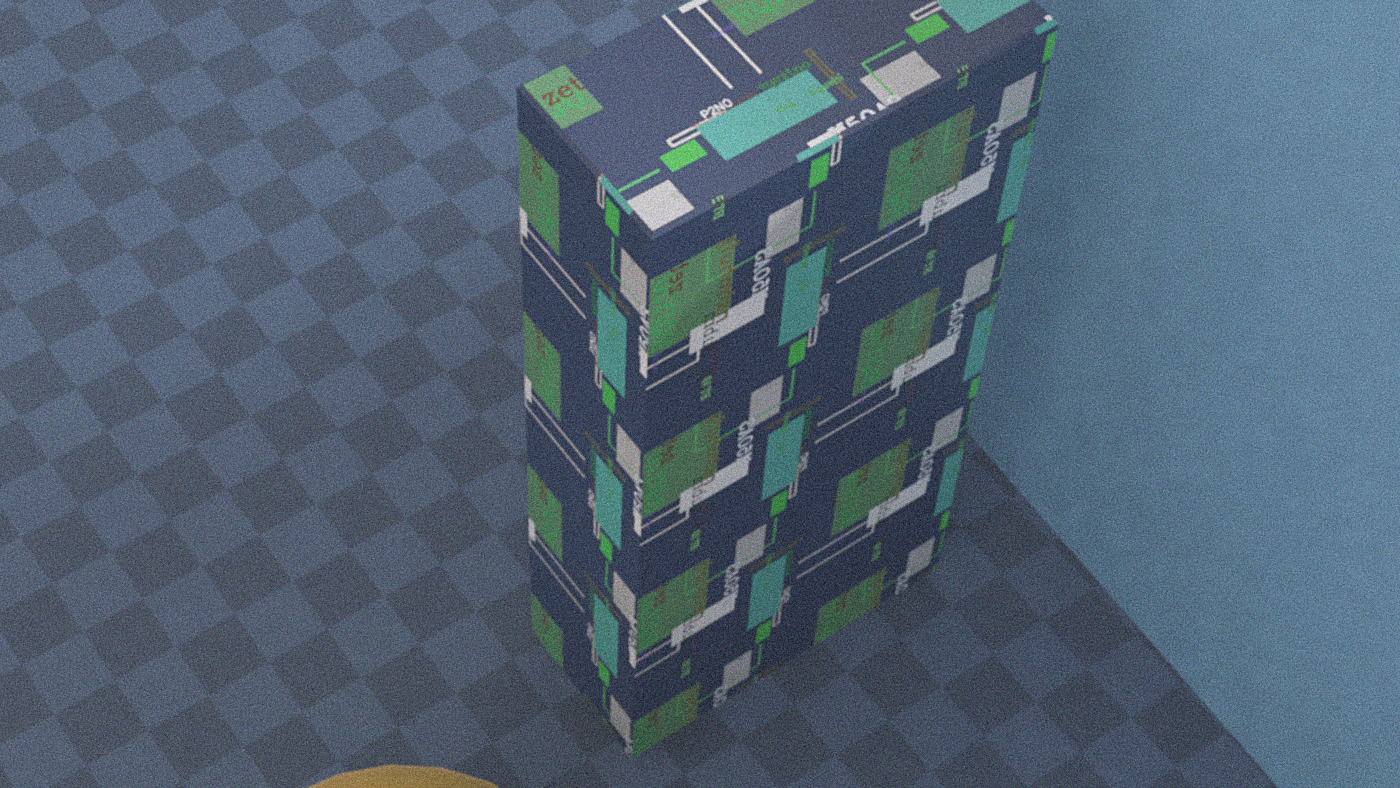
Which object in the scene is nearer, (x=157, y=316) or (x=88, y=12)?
(x=157, y=316)

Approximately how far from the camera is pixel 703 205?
0.41 m

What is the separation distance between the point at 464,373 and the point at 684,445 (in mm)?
157

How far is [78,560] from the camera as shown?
0.57 meters

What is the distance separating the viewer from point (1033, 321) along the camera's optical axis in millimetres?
550

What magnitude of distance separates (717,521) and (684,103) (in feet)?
0.34

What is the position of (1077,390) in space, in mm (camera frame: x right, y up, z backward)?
(81, 1, -547)

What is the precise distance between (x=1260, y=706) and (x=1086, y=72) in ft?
0.48

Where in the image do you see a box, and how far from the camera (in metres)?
(757, 326), 0.443 metres

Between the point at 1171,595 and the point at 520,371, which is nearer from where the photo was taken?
the point at 1171,595

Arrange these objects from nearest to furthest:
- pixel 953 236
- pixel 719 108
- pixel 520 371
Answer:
1. pixel 719 108
2. pixel 953 236
3. pixel 520 371

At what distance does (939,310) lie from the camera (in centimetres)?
48.4

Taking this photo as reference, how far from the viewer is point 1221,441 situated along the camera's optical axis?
50.6 centimetres

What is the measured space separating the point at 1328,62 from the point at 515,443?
23.6 cm

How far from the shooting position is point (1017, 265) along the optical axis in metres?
0.55

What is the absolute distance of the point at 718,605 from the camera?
51.8cm

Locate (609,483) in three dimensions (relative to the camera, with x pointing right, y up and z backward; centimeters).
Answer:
(-1.7, -1.7, -47.4)

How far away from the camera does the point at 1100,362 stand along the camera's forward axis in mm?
533
